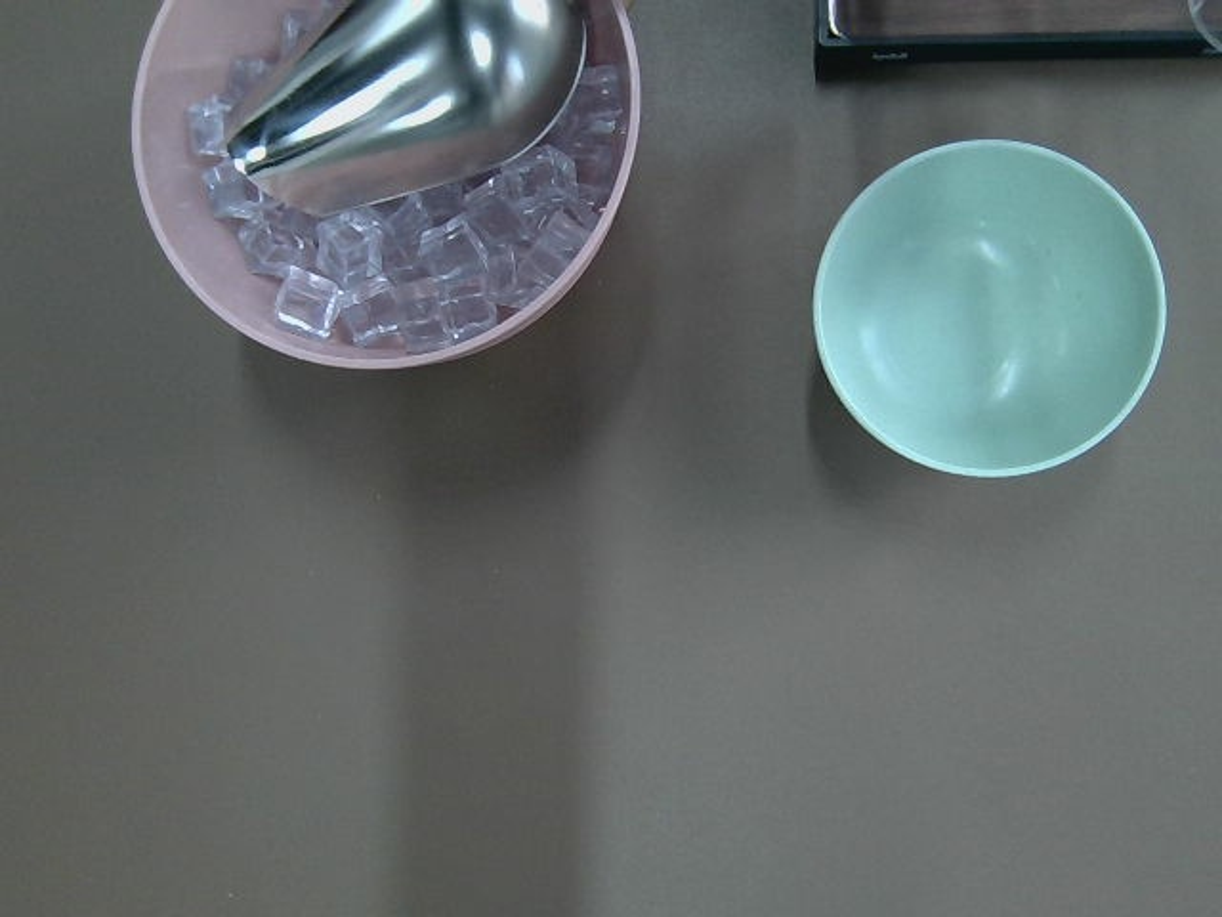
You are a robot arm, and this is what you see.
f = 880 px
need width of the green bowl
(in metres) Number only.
0.137
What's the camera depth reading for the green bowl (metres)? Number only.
0.400
